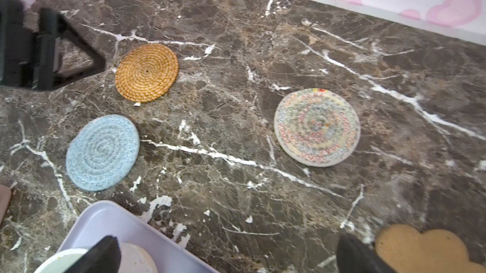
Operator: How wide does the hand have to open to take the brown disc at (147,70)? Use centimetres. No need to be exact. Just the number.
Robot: 11
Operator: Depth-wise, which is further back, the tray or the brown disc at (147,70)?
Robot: brown disc
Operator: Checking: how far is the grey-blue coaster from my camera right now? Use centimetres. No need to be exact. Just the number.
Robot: 33
